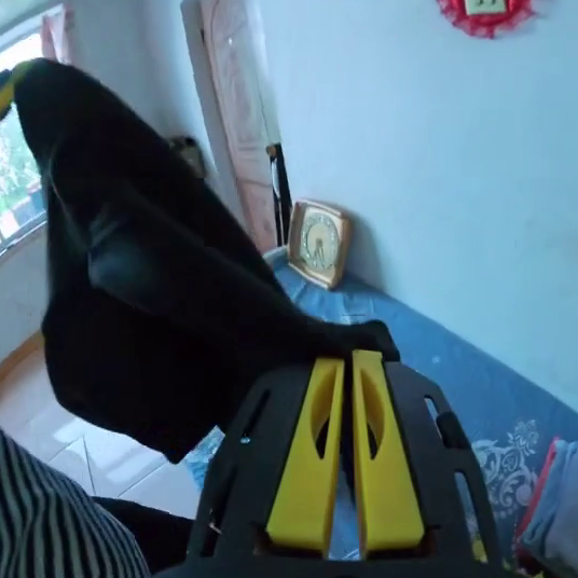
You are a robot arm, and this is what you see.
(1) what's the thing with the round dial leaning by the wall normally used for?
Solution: telling the time
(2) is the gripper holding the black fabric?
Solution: yes, it is
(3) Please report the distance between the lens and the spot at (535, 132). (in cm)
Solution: 47.8cm.
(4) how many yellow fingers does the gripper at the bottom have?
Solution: two
